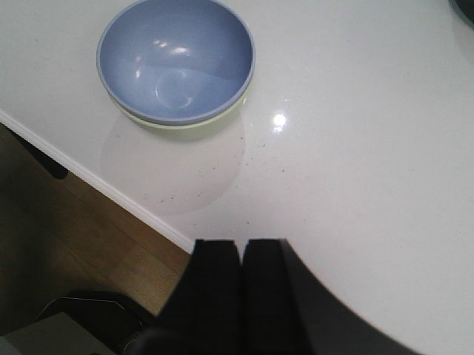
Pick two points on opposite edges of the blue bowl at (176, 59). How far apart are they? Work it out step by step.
Real size ≈ 13.3 cm
Opposite edges: (97, 63), (254, 63)
Size in pixels = 254 - 97 = 157 px
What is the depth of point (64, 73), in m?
0.401
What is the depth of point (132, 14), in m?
0.332
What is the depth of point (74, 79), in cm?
39.8
